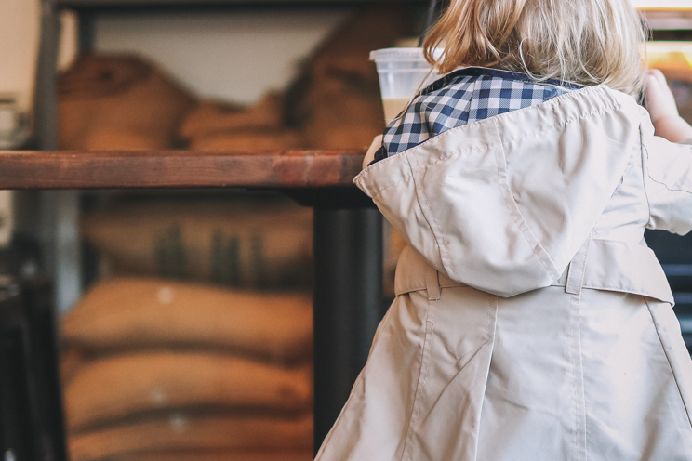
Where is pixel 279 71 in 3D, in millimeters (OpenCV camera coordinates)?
(-215, -528, 4534)

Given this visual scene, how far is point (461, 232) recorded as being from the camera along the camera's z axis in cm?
122

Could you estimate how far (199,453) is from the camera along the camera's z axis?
409 cm

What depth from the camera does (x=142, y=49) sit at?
15.0 ft

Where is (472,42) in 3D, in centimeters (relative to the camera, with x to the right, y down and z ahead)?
(13, -19, 135)

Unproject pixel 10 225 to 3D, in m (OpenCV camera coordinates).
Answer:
(-1.01, -0.01, 4.23)

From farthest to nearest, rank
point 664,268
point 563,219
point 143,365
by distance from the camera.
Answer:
point 143,365 → point 664,268 → point 563,219

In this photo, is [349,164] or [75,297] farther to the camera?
[75,297]

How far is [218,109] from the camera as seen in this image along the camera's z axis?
14.1 feet

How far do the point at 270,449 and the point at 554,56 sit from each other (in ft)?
9.65

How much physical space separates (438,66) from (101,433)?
2.89 metres

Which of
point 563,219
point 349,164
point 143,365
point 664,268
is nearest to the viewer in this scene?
point 563,219

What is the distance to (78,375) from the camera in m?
4.14

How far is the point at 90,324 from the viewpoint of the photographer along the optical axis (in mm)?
4136

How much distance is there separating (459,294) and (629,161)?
204mm

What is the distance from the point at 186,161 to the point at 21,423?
1.51m

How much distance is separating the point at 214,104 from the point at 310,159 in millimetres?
3005

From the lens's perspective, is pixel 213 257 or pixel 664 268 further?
pixel 213 257

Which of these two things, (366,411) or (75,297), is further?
(75,297)

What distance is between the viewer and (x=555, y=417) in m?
1.21

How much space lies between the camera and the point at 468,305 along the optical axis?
127 cm

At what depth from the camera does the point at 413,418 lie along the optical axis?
1.27 m

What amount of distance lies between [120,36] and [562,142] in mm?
3516
